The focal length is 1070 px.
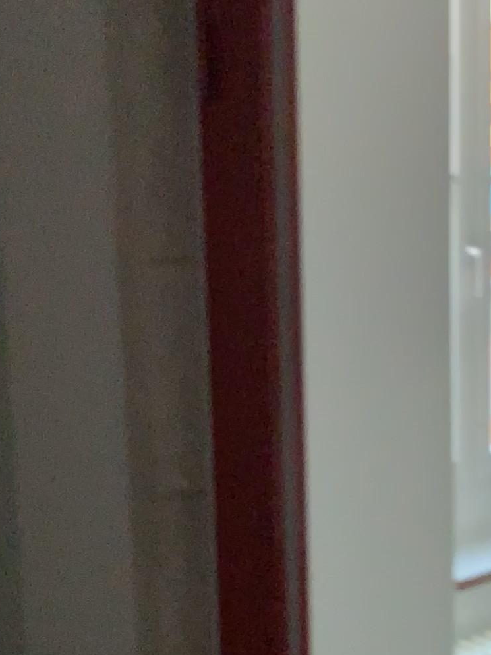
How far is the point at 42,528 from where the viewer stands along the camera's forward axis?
5.65 feet

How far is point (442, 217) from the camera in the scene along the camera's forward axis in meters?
1.86

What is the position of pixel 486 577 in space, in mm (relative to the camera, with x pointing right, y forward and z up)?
(597, 2599, -618)

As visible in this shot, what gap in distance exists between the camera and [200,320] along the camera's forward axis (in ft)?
4.56

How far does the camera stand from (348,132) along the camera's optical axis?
1.72m

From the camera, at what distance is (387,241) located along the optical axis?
5.83ft

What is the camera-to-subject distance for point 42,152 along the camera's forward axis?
1.62 metres

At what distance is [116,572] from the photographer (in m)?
1.52

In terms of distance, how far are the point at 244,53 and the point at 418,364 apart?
720 millimetres

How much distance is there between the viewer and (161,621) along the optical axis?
57.5 inches

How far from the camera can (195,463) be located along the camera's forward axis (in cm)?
141

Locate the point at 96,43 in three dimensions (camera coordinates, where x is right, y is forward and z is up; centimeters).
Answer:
(-19, 140, 36)

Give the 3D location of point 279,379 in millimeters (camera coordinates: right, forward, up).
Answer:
(41, 1281, -63)
